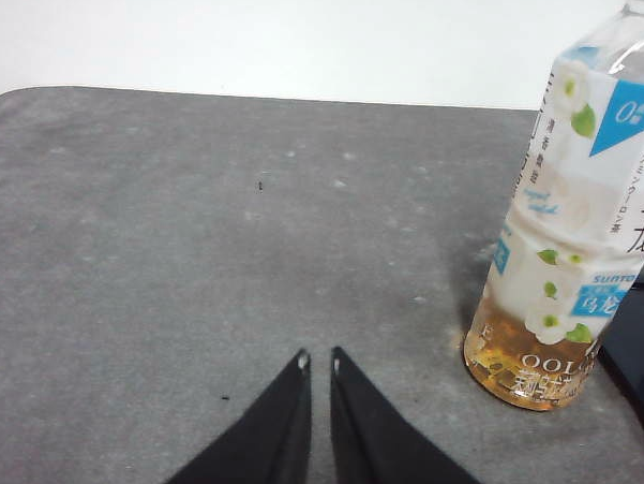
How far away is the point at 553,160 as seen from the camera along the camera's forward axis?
0.19 m

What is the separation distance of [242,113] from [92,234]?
31.8 cm

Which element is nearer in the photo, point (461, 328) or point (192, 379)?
point (192, 379)

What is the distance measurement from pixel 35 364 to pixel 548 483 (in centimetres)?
27.1

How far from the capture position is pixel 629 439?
252 millimetres

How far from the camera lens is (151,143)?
0.54 m

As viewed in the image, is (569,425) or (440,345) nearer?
(569,425)

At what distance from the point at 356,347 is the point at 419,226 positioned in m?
0.16

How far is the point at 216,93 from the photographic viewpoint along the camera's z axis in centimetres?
70.0

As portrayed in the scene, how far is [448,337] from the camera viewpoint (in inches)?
12.08

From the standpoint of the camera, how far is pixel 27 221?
0.39 meters

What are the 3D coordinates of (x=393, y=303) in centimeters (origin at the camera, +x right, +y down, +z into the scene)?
(4.9, 4.2, 33.3)

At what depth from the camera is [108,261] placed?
1.152 ft

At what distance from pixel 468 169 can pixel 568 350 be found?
0.33 metres

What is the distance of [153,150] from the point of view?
1.703 feet

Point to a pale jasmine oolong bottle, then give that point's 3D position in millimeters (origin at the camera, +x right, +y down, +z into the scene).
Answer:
(568, 218), at (99, -9, 196)

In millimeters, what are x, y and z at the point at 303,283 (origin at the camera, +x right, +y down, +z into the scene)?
(-13, 30, 344)

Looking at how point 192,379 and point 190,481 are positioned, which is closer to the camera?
point 190,481
